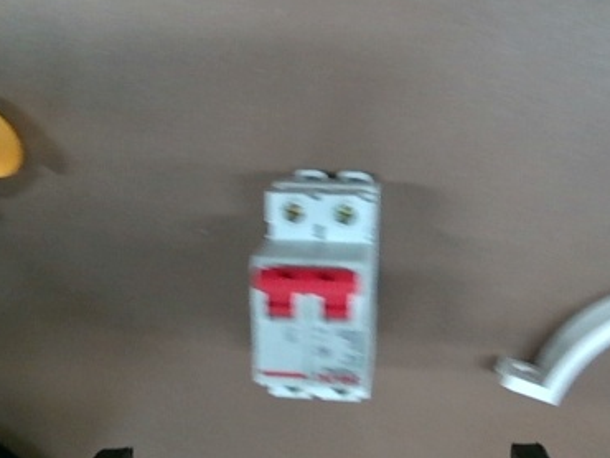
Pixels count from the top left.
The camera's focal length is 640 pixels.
<question>Distance of the point at (x=442, y=435) from the lens? (in millimetres) Return JSON.</question>
<answer>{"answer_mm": 278}</answer>
<question>Give me the direct distance from the point at (x=279, y=320) to the point at (x=500, y=144). (in millimetres) Return JSON.</question>
<answer>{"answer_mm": 111}</answer>
<question>From the point at (x=442, y=435), how far is the point at (x=136, y=116)? (in millimetres) Return JSON.</question>
<answer>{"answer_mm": 188}</answer>
<question>Give me the direct distance from the point at (x=221, y=244) to the point at (x=347, y=137). (in millimetres) Return JSON.</question>
<answer>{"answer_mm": 70}</answer>
